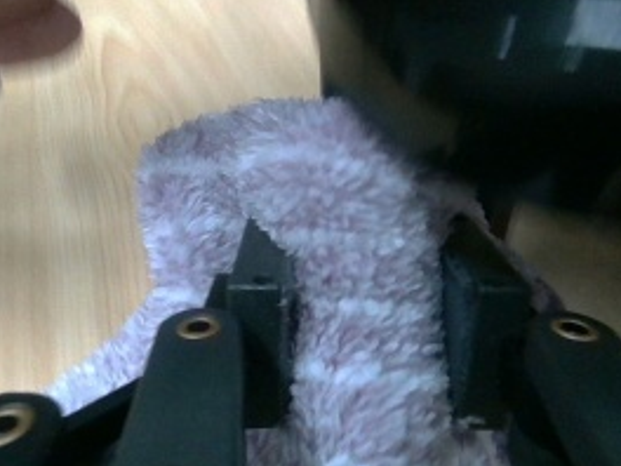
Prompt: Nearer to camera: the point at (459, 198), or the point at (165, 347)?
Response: The point at (165, 347) is closest.

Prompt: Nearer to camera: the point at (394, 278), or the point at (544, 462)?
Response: The point at (544, 462) is closest.

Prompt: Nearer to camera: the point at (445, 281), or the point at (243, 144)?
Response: The point at (445, 281) is closest.

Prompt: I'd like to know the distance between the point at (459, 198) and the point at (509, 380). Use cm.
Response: Approximately 3.7 cm.

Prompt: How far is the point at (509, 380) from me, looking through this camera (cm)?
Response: 7.3 cm or so.

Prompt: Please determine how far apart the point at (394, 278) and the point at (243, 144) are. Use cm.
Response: ~4.3 cm

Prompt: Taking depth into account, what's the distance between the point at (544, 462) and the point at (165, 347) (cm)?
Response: ~4.9 cm

